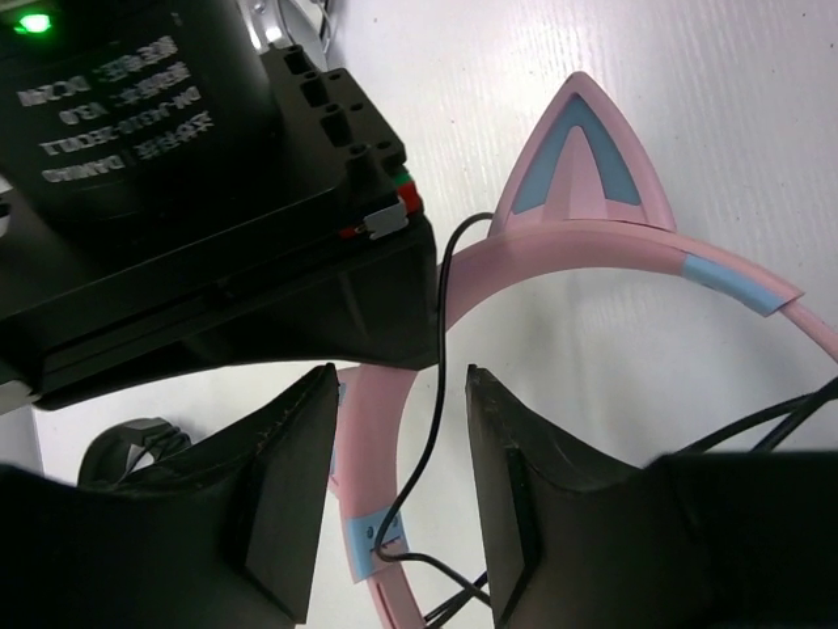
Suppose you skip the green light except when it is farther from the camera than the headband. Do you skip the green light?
yes

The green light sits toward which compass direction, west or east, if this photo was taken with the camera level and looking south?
east

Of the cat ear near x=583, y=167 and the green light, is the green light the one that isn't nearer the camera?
no

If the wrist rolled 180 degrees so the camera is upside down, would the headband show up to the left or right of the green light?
left

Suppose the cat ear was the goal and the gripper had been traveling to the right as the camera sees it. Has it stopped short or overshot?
stopped short

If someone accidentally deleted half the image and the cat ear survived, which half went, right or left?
left

